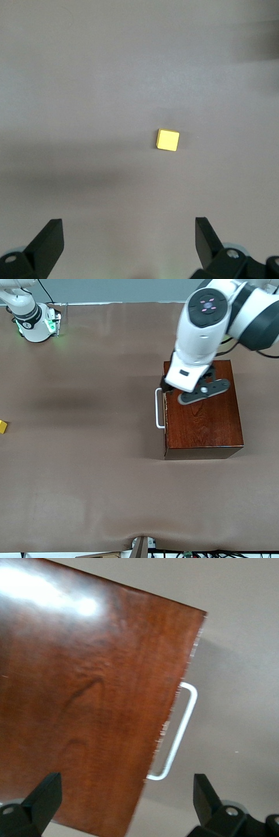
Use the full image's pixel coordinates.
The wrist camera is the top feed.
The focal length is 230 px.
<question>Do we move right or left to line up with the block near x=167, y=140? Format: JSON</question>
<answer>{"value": "right"}</answer>
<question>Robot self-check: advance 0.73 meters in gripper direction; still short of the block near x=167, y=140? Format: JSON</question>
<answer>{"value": false}</answer>
